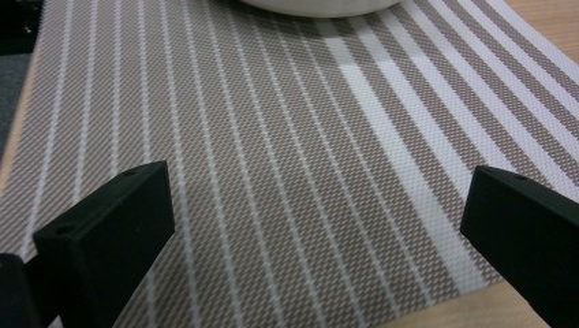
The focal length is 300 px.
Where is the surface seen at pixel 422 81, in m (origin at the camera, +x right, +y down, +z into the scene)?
(0.074, -0.046, 0.163)

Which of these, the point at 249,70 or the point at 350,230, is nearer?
the point at 350,230

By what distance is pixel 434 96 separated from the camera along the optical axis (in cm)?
15.7

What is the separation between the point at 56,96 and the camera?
139 mm

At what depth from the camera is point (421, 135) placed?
14.2cm

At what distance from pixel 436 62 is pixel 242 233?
149mm

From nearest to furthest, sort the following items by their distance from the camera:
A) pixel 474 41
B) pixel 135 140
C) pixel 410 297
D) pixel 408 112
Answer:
pixel 410 297, pixel 135 140, pixel 408 112, pixel 474 41

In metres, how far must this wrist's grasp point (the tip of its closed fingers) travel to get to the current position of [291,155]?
0.02

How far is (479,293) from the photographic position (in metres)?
0.10

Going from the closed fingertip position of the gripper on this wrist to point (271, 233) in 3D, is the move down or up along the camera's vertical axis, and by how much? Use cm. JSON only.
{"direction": "down", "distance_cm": 1.8}

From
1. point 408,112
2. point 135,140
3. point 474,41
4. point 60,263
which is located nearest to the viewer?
point 60,263

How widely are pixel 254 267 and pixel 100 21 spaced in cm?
16.8

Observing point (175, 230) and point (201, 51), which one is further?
point (201, 51)

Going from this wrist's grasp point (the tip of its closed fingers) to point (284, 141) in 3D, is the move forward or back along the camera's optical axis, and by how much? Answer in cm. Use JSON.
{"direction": "forward", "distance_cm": 2.0}

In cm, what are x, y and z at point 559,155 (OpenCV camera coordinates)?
(13.0, -0.4, 14.2)

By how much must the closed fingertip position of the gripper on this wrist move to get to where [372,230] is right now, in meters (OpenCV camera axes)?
(0.022, 0.018, 0.001)

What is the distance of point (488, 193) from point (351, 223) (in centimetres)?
4.8

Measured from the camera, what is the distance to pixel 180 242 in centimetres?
10.7

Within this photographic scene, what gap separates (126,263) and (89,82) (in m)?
0.12

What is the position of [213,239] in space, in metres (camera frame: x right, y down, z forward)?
(-0.028, 0.028, 0.108)

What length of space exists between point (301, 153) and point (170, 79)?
0.08 m

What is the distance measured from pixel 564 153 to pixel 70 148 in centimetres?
22.7

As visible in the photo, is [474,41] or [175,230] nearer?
[175,230]

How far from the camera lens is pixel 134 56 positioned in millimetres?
157

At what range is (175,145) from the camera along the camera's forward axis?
0.13m

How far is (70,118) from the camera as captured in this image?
0.435 ft

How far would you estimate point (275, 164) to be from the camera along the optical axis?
0.417 feet
